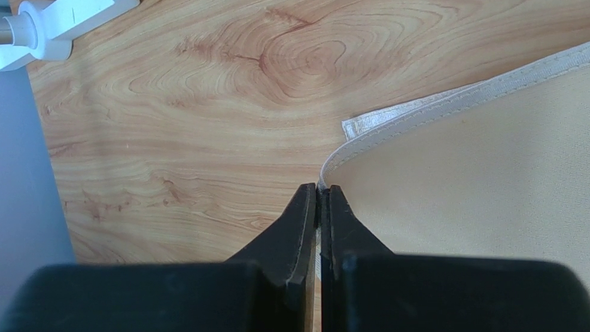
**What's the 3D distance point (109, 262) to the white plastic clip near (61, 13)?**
0.282 m

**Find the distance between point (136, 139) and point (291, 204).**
My estimate is 0.281 m.

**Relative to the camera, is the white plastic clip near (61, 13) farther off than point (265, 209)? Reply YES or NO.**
YES

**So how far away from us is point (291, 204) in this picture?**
I'd estimate 0.122 m.

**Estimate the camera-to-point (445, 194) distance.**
I'd say 0.176 m.

